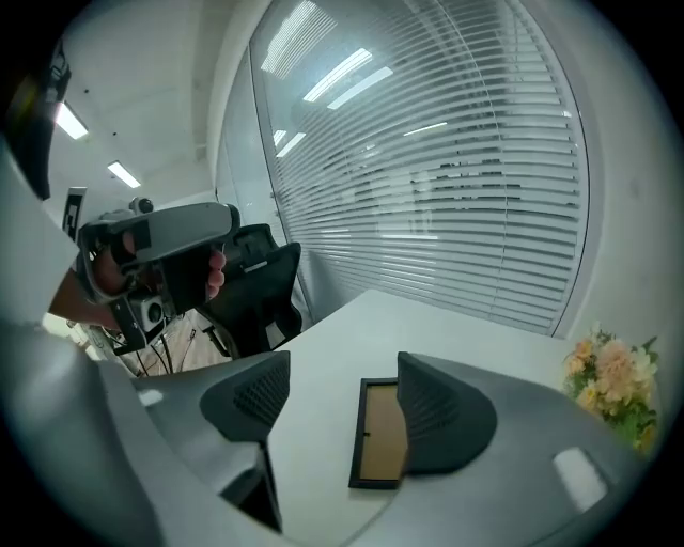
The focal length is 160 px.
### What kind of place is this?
It looks like an indoor office or lab space with ceiling lights and a glass partition.

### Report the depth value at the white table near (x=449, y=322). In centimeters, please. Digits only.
32.5

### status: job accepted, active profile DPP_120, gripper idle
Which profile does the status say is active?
DPP_120

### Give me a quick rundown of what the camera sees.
Two dark-tipped gripper jaws reach over a white table with a black-edged frame on it and peach flowers off to the right. Behind it is a big glass panel with horizontal blinds. On the left, a hand holds a grey and black device near a black chair.

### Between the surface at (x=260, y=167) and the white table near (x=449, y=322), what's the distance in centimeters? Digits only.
121.8

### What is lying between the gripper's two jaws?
A black-edged rectangular frame with a brown panel is lying between the jaws.

